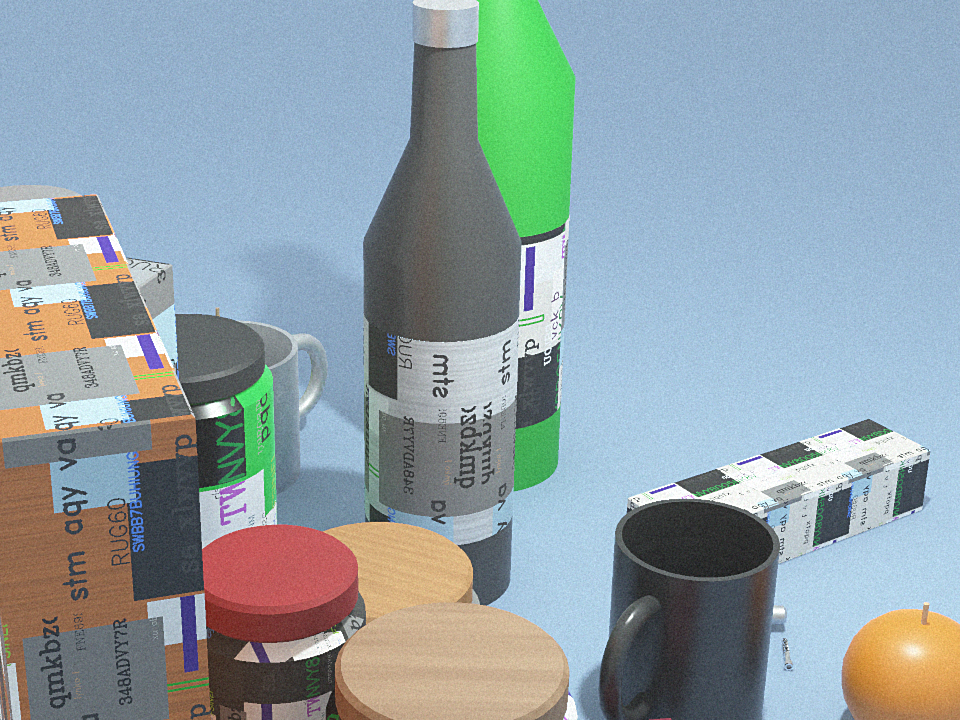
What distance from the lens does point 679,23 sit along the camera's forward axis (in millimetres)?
2060

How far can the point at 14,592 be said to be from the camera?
457mm

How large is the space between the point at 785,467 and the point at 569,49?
1.074 m

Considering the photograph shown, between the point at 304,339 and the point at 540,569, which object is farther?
the point at 304,339

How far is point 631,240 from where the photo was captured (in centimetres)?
137.5

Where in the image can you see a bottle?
(443, 316)

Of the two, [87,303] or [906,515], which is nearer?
[87,303]

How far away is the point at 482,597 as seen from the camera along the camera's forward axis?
2.876 ft

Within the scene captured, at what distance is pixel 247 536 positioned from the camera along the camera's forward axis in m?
0.639

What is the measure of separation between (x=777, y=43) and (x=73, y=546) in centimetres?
163.9

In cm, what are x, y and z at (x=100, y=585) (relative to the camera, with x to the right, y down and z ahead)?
(-10.2, 6.1, 46.5)

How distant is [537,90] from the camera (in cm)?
89.9

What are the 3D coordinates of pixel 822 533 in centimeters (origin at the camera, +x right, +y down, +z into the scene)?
(18.5, 9.4, 93.6)

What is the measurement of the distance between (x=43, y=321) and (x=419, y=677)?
16.9 centimetres

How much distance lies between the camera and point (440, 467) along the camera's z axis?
83.7 cm

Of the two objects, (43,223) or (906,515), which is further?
(906,515)

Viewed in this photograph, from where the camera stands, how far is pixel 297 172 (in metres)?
1.514

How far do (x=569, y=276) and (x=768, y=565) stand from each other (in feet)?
1.887

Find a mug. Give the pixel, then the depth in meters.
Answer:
(689, 618), 0.745 meters
